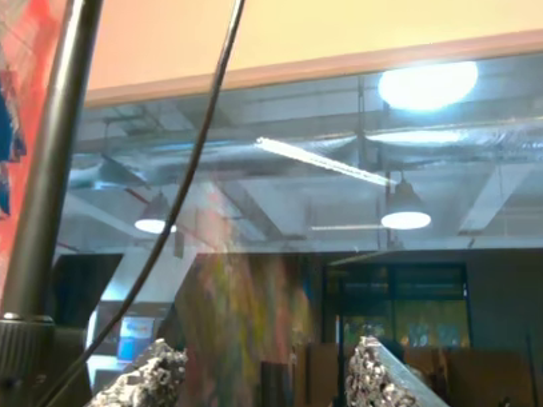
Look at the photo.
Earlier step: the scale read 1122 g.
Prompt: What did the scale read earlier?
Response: 1122 g.

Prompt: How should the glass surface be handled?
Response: Touch it gently and avoid scratching it.

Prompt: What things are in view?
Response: A dark pole, a thin black cable, a glass surface reflecting ceiling lights, and two rough silvery gripper tips.

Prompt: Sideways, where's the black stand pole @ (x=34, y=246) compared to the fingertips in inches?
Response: 4.1 inches to the left

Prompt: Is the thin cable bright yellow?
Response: No, it's black.

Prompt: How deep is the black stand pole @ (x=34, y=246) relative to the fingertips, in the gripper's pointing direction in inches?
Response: Roughly 4.1 inches

